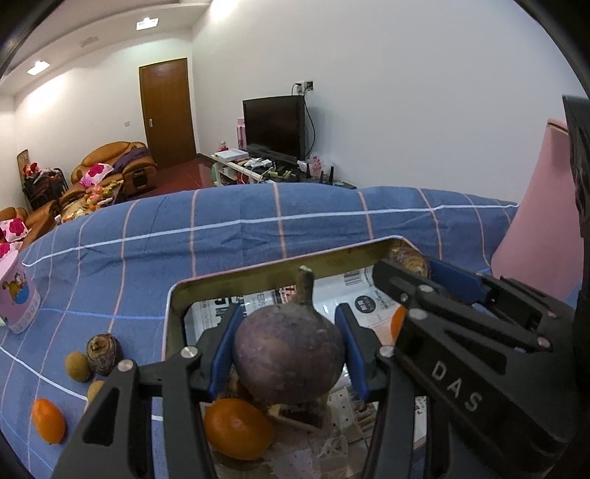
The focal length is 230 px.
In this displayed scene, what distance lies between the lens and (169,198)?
226mm

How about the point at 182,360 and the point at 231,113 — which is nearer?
the point at 182,360

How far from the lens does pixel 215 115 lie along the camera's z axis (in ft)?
8.625

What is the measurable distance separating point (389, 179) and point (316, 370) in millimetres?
1213

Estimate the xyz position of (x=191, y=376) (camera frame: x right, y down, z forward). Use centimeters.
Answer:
(-3.2, 4.1, 6.2)

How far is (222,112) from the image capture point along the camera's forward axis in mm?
2413

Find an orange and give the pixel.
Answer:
[48, 420]

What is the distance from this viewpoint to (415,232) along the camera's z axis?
0.217m

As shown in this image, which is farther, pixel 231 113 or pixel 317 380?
pixel 231 113

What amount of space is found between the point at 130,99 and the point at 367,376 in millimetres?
4404

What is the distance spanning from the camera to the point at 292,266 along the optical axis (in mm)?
176

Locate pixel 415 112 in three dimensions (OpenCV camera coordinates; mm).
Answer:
(595, -651, 782)

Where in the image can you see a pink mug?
(16, 295)

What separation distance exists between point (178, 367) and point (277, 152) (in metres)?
1.695

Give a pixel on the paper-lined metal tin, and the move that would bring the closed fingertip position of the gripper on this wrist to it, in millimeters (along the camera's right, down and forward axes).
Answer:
(258, 274), offset (-23, -17, 40)

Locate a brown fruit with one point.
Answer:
(101,353)

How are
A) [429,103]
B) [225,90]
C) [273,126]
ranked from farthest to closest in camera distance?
[225,90] > [273,126] > [429,103]

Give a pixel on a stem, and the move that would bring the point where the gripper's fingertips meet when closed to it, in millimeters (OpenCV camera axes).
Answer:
(305, 287), offset (7, -21, -41)

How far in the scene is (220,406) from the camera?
95 mm

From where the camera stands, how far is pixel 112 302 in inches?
7.10

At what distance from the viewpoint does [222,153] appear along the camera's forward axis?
6.323 ft

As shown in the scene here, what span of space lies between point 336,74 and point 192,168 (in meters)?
3.055
